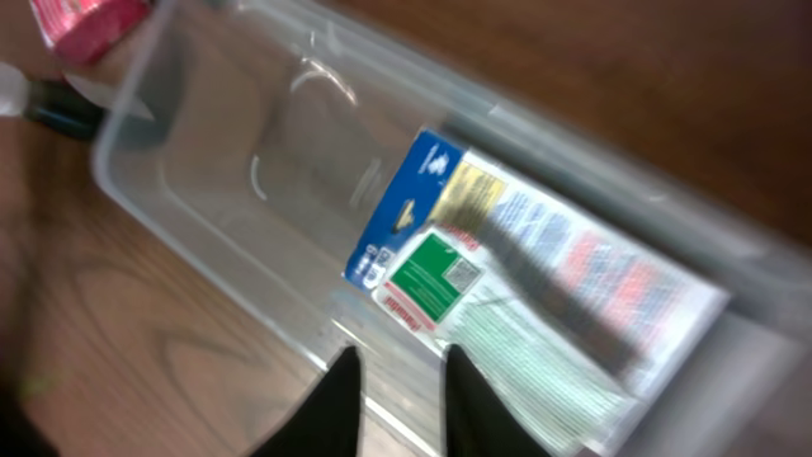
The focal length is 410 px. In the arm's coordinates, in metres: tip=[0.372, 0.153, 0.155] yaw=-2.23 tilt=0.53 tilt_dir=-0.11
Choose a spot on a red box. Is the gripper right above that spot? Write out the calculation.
Red box: pixel (83, 24)
Spot straight below the gripper: (468, 303)
Offset right in the picture: about -0.288 m
Offset up in the picture: about 0.186 m
Picture right, in the arm's axes = (cos(yaw), sin(yaw)) = (cos(-2.23), sin(-2.23)) = (-0.612, -0.790)
Picture up, in the arm's axes = (-sin(yaw), cos(yaw)) = (0.790, -0.612)
Move = offset right * picture right + offset up * picture up = -0.288 * (-0.612, -0.790) + 0.186 * (0.790, -0.612) = (0.323, 0.114) m
Goal = tip + move = (0.372, 0.153) + (0.323, 0.114) = (0.695, 0.267) m
Distance to move = sqrt(0.323^2 + 0.114^2) = 0.343 m
Lined up (within 0.02 m)? 0.343 >= 0.02, so no
